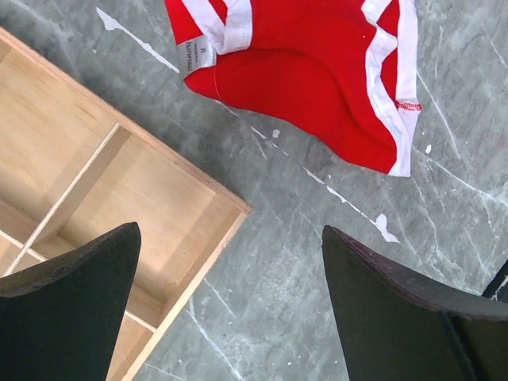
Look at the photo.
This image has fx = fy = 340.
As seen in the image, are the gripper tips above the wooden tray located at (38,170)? No.
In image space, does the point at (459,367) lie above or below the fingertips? Below.
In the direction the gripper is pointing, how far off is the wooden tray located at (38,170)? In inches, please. 4.1 inches.
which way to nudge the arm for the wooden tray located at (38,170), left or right Left.
